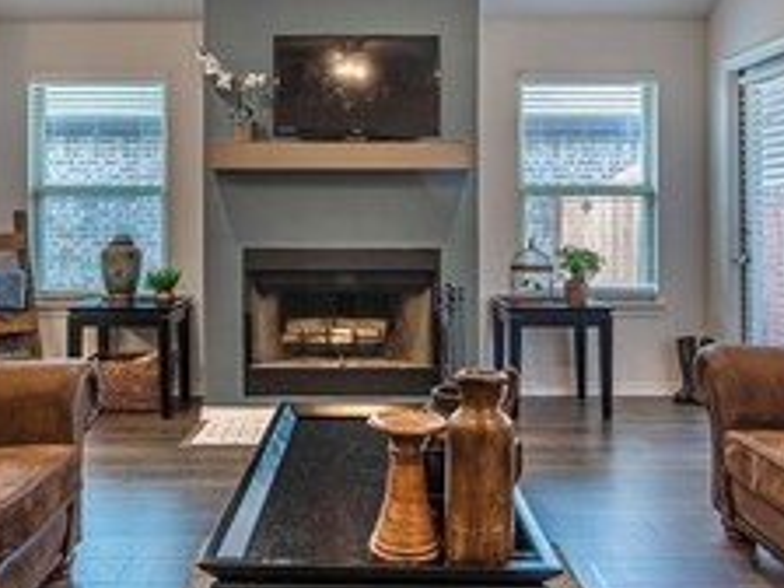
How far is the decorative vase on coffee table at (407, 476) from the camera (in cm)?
169.4
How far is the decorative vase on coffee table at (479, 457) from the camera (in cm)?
163.6
